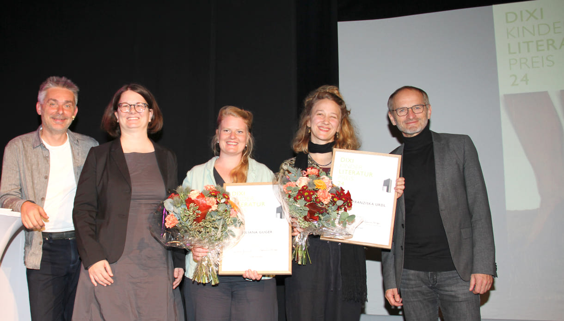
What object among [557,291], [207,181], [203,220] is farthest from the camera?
[557,291]

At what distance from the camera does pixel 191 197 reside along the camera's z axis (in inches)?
78.6

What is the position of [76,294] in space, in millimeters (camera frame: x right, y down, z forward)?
(-1168, 762, 2084)

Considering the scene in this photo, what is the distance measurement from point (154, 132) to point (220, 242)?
3.41ft

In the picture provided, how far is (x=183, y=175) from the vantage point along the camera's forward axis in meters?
3.57

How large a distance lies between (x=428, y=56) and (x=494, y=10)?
2.43ft

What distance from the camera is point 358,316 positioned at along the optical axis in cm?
229

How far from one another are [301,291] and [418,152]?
1.23 metres

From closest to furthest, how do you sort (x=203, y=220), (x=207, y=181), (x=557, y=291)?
1. (x=203, y=220)
2. (x=207, y=181)
3. (x=557, y=291)

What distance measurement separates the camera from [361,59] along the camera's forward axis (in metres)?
3.93

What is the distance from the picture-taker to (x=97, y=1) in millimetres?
3791

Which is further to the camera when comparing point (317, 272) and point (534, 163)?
point (534, 163)

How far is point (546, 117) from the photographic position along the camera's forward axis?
3.42m

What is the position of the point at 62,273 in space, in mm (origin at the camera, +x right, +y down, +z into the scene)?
(-1481, 762, 2477)

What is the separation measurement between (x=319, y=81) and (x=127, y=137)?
6.57 ft

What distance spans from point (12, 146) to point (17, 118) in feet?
4.83

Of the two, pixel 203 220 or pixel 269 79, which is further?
pixel 269 79

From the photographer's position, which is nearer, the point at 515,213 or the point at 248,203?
the point at 248,203

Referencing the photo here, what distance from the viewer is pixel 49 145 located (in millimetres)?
2670

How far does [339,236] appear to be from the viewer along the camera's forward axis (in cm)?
212

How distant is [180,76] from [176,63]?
146mm

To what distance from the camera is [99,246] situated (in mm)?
2098

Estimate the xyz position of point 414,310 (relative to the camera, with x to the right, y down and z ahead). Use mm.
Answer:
(847, 961, 2346)
